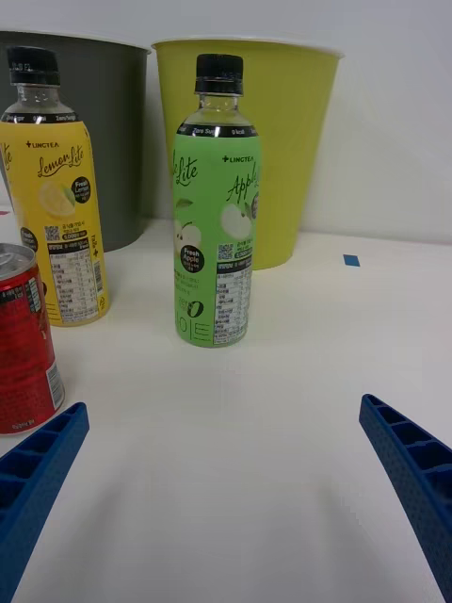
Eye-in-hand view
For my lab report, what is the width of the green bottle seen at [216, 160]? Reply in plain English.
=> Approximately 5.9 centimeters.
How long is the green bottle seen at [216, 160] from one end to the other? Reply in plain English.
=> Looks like 20.4 centimeters.
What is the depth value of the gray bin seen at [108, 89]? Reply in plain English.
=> The gray bin seen at [108, 89] sits about 38.4 centimeters away.
